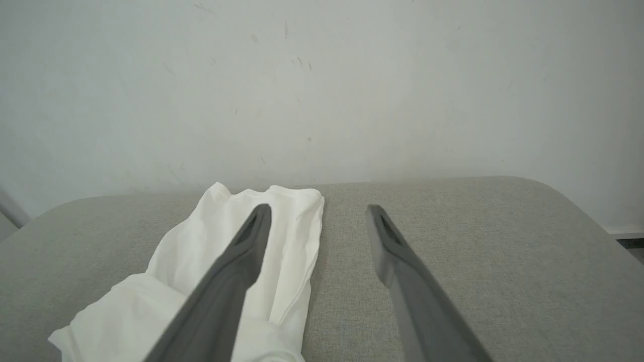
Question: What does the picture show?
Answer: A crumpled white cloth lies on a gray surface in front of a pale wall, with two dark gripper fingers in the foreground.

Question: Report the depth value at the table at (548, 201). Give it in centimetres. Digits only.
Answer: 37.7

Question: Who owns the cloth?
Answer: The photo can't show who owns the cloth.

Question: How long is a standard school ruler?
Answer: A standard school ruler is about 30 centimeters long.

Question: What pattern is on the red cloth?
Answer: The cloth is white and looks plain.

